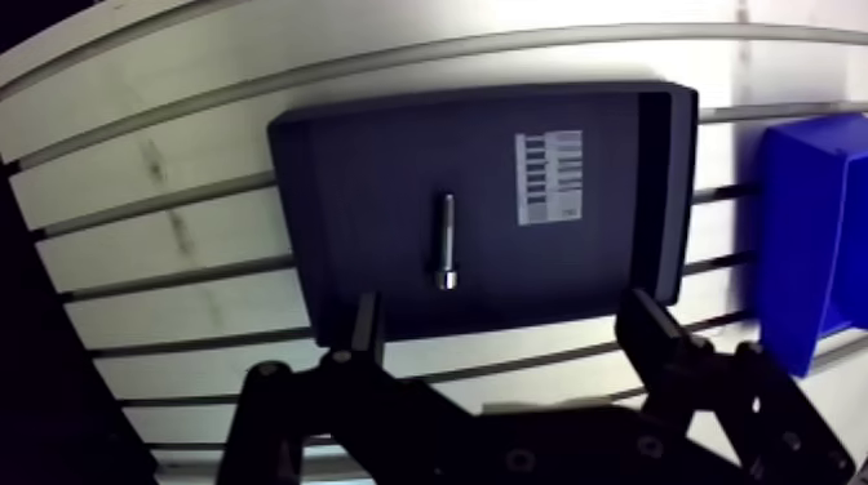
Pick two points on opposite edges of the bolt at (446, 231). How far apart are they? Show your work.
True size: about 5.1 cm
Opposite edges: (446, 194), (446, 289)
Size in pixels = 289 - 194 = 95 px
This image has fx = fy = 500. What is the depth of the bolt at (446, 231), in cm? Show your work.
Distance = focal length * true size / size in pixels = 500 * 5.1 / 95 = 26.8 cm
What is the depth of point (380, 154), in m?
0.246
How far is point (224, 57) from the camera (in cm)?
22.7
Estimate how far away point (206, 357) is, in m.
0.309
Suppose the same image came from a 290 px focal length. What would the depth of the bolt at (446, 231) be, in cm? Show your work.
Distance = focal length * true size / size in pixels = 290 * 5.1 / 95 = 15.6 cm
